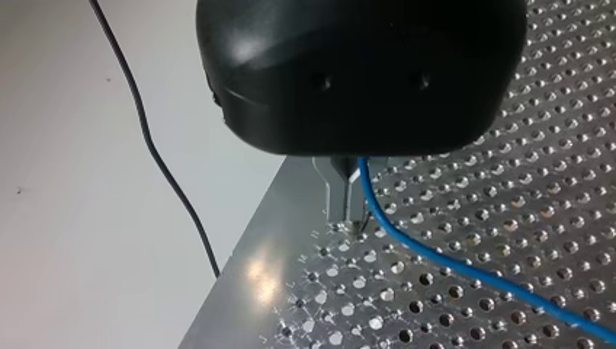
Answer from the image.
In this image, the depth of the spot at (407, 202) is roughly 12.9 inches.
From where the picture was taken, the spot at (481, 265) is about 11.8 inches away.
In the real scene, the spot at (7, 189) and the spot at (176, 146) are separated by 18.2 inches, point to point.
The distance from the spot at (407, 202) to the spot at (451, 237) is 1.6 inches.
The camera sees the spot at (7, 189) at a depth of 46.3 inches.
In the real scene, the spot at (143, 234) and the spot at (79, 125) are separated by 16.2 inches, point to point.
